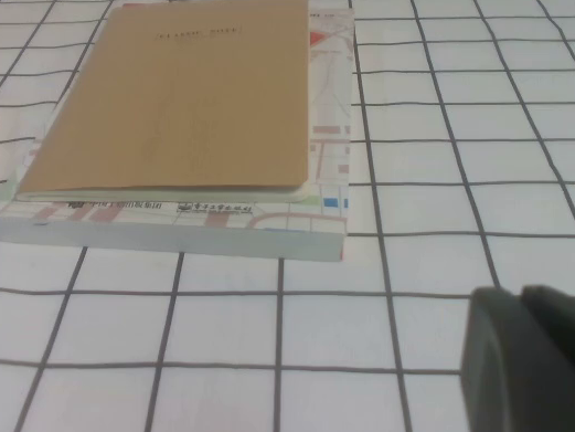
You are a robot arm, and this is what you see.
Q1. Can you see whether the spot at pixel column 187, row 149 or the spot at pixel column 81, row 9 is farther from the camera?
A1. The spot at pixel column 81, row 9.

Q2. Distance of the spot at pixel column 395, row 318 from the lens?
A2. 28.9 cm.

Q3. Range to the spot at pixel column 464, row 70?
A3. 44.5 cm.

